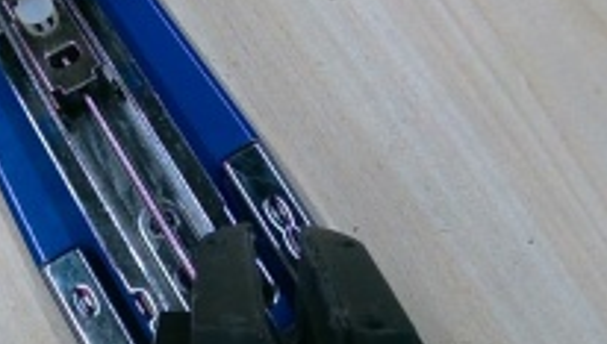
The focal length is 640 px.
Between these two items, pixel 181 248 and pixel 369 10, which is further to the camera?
pixel 369 10

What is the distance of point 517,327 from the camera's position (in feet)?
0.482

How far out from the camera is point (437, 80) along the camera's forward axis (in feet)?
0.532

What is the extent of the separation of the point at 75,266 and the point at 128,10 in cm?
6.2

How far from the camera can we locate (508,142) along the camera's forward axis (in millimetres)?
159

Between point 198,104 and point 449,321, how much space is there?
7.4cm

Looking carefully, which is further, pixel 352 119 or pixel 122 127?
pixel 352 119

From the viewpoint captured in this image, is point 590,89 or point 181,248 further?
point 590,89

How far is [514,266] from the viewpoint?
0.151 m

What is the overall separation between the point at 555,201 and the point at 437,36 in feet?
0.158

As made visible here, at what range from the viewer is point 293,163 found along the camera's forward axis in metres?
0.153

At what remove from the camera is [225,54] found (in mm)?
159

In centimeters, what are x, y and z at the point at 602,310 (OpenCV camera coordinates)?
(6.6, 3.1, 15.0)

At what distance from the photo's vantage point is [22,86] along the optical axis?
130 millimetres

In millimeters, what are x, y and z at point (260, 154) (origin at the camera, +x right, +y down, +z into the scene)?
(-9, -4, 138)

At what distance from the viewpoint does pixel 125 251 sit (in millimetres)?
124

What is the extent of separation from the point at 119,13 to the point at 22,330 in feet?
0.251

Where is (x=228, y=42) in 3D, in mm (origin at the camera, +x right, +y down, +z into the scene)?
(-19, -31, 160)

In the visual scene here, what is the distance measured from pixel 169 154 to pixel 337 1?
0.064 metres

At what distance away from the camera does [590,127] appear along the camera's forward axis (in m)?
0.162
